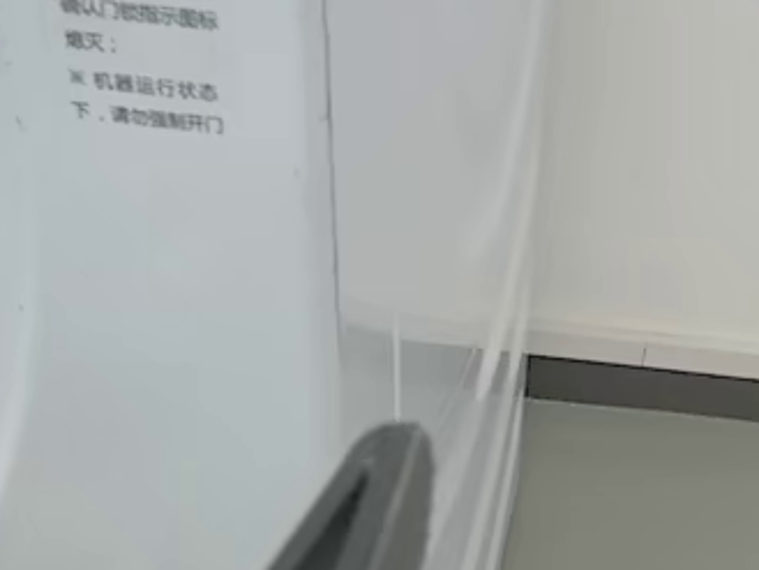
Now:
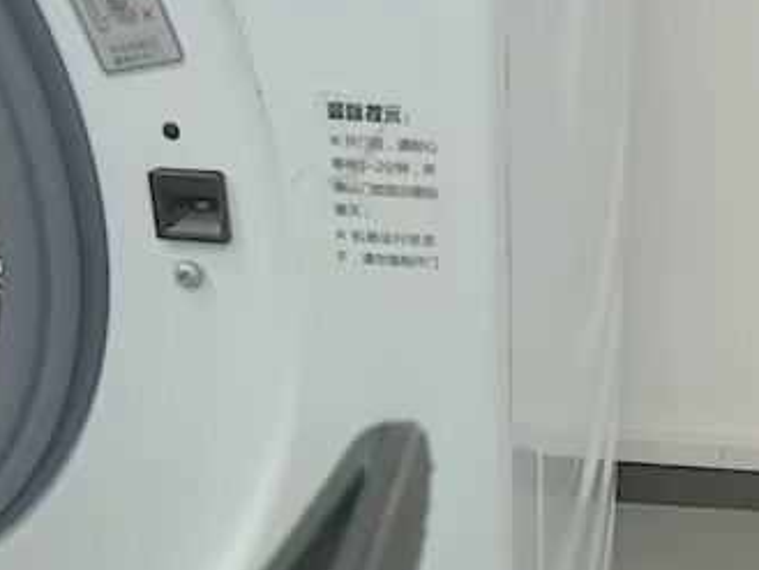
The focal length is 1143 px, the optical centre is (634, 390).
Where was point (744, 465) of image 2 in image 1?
[665, 364]
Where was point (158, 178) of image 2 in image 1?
out of view
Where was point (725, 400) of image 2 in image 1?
[648, 293]
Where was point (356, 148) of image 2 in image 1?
out of view
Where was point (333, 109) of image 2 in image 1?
out of view
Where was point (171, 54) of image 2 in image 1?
out of view
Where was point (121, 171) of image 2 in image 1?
out of view
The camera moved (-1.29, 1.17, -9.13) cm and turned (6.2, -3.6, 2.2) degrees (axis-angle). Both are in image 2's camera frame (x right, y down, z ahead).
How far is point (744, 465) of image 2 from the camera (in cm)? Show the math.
In image 1: (665, 364)
Lens distortion: small
With the camera's turn undone = (665, 364) rotated by (-6.2, 3.6, -2.2) degrees = (739, 486)
Parallax in y = 486 − 465 = 21 px
Pixels from centre = 486 − 390 = 96 px
Depth = (focal length × move down − pixels from centre × move ahead) ÷ parallax = (1143 × 1.17 − 96 × (-9.13)) ÷ 21 = (1337.31 − (-876.48)) ÷ 21 = 2213.79 ÷ 21 = 105.4 cm
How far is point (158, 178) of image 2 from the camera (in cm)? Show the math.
In image 1: out of view, so can't triangulate
Estimated depth ≈ 34.0 cm
